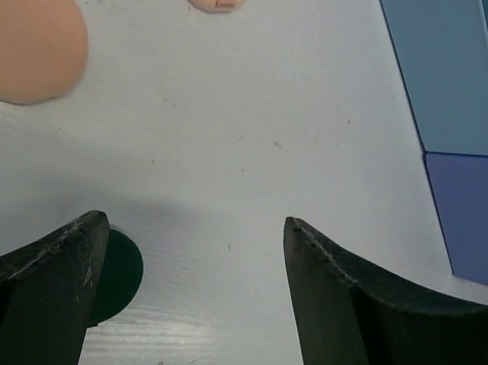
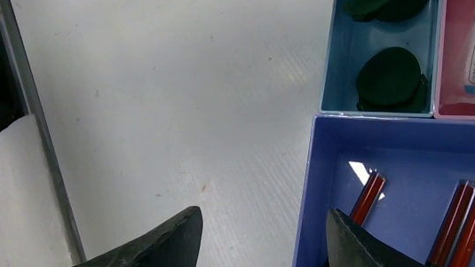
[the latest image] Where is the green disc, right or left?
right
